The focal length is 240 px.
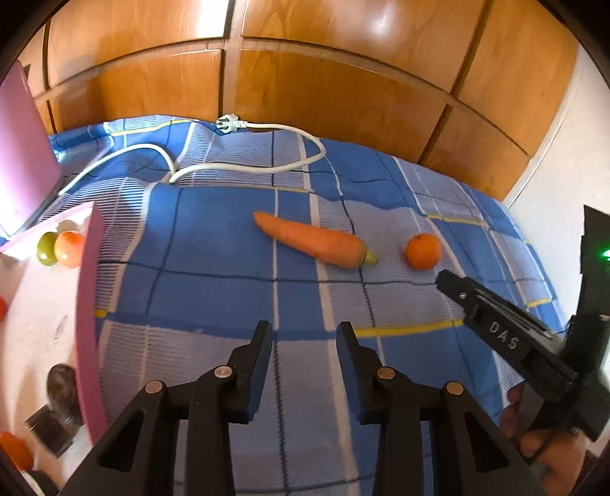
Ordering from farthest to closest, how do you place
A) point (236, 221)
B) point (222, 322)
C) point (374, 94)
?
point (374, 94) > point (236, 221) > point (222, 322)

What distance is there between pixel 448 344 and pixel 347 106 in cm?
36.7

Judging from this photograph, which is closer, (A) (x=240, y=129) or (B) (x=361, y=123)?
(A) (x=240, y=129)

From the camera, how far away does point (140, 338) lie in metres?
0.132

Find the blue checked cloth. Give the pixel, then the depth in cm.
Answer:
(214, 244), 19.3 cm

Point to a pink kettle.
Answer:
(23, 164)

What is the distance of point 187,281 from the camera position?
0.169 meters

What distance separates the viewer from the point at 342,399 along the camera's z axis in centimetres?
14.0

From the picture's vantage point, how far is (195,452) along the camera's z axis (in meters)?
0.039

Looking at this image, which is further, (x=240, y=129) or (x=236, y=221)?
(x=240, y=129)

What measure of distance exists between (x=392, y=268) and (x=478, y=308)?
0.121 m

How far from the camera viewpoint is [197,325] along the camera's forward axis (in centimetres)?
15.1

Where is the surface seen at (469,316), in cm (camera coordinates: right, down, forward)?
(9.5, 2.9, 10.6)

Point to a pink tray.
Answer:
[90, 305]

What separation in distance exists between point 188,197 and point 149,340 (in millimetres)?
136

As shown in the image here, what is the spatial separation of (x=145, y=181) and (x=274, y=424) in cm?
25.7

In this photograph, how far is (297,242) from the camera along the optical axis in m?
0.201

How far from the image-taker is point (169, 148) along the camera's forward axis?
0.270 m

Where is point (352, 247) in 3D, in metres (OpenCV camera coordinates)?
(0.041, -0.015, 0.193)

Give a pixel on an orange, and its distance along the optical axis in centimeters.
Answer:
(423, 251), 20.9 centimeters

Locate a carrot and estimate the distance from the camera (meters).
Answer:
[315,241], 0.197 meters

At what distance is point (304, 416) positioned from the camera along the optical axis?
129 mm
